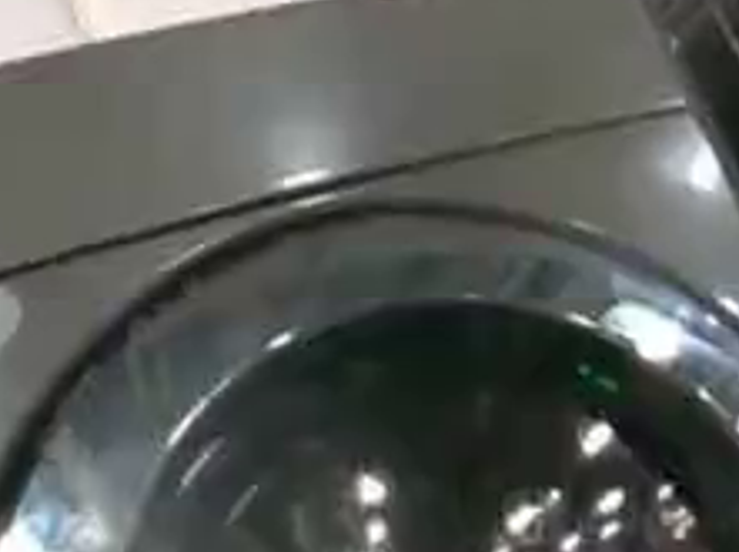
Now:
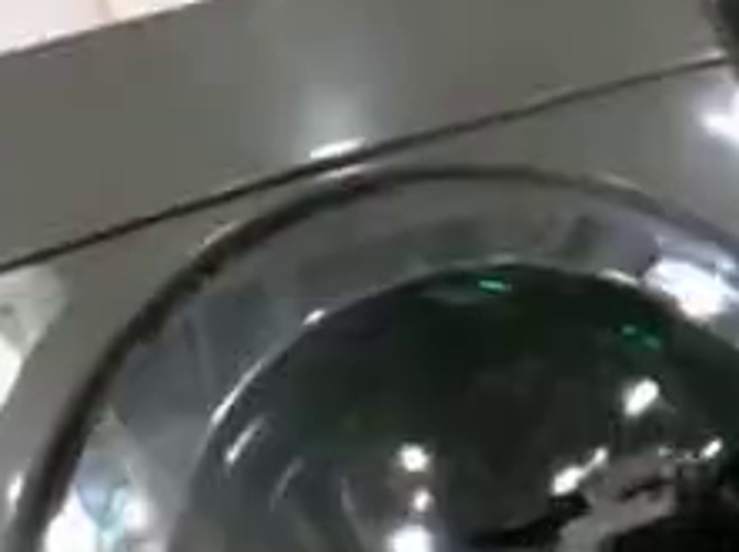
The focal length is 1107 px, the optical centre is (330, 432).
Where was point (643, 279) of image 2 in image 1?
[601, 322]
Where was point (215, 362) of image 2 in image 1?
[173, 387]
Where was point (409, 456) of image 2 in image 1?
[366, 485]
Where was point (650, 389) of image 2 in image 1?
[605, 430]
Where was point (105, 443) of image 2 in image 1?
[57, 465]
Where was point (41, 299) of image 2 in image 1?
out of view
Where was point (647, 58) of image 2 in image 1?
[609, 104]
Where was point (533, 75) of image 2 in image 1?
[498, 115]
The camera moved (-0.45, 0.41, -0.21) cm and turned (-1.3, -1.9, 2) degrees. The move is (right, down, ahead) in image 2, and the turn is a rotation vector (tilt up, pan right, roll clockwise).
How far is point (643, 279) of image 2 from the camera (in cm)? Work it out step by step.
Match in image 1: (601, 322)
Lens distortion: small
Corrected for the turn = (601, 322) rotated by (1.3, 1.9, -2) degrees = (636, 285)
Disparity in x = 636 - 643 = -7 px, too small to triangulate
Estimated depth ≈ 63.4 cm
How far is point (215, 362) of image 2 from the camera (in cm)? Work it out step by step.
Match in image 1: (173, 387)
Lens distortion: small
Corrected for the turn = (173, 387) rotated by (1.3, 1.9, -2) degrees = (208, 367)
Disparity in x = 208 - 215 = -7 px, too small to triangulate
Estimated depth ≈ 57.6 cm
